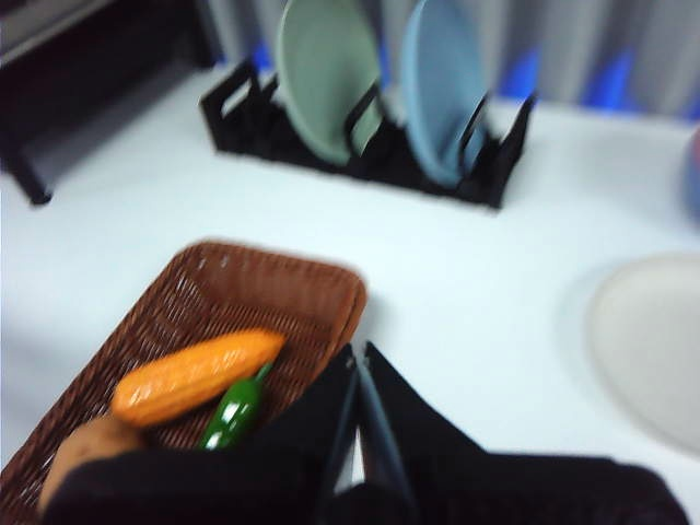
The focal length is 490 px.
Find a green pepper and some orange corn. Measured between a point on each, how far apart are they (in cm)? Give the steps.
Green pepper: pixel (236, 410), depth ≈ 36.9 cm
Orange corn: pixel (156, 393), depth ≈ 38.1 cm
Gap across the image ≈ 6.5 cm
Depth gap = 38.1 - 36.9 = 1.2 cm
Total distance = sqrt(gap across the image^2 + depth gap^2) = sqrt(6.5^2 + 1.2^2) = 6.6 cm
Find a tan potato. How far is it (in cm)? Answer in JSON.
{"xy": [103, 438], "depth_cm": 34.4}
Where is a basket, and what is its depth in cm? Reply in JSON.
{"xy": [214, 290], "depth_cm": 48.7}
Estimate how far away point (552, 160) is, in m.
0.64
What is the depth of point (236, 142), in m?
0.67
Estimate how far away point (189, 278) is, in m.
0.47
